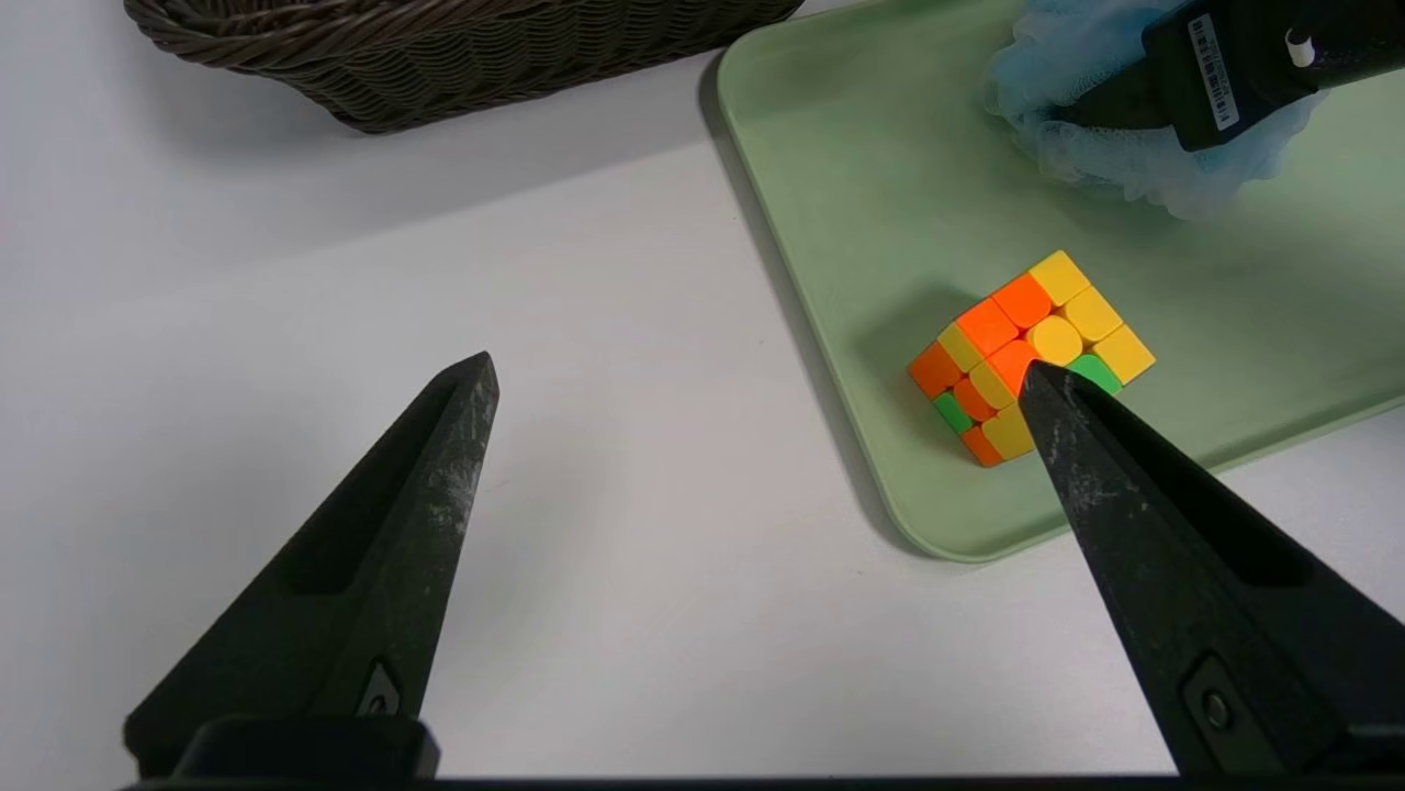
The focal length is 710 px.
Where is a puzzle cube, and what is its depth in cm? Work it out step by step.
Location: (1046, 320)
Endpoints: (946, 421), (1107, 303)
Apparent size = sqrt((1107 - 946)^2 + (421 - 303)^2) = 200 px
Real size ≈ 7.4 cm
Distance = focal length * real size / apparent size = 710 * 7.4 / 200 = 26.3 cm
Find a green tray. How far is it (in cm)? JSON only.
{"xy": [914, 210], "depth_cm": 33.3}
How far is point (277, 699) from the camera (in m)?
0.063
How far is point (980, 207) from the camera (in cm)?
33.5
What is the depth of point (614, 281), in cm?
31.9
